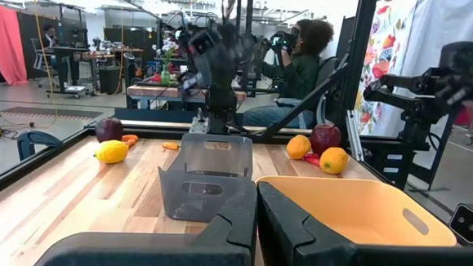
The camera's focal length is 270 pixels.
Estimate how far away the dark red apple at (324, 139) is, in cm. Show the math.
Actual span ≈ 7.4 cm
Endpoints: (310, 139), (340, 139)
Apparent span = 340 - 310 = 30 px
Distance = focal length × actual span / apparent span = 270 × 7.4 / 30 = 66.6 cm
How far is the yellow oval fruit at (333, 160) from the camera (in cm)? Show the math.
Actual span ≈ 5.9 cm
Endpoints: (320, 160), (347, 160)
Apparent span = 347 - 320 = 27 px
Distance = focal length × actual span / apparent span = 270 × 5.9 / 27 = 59.0 cm
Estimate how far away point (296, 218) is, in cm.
7.3
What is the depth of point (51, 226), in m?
0.368
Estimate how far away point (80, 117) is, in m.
3.914
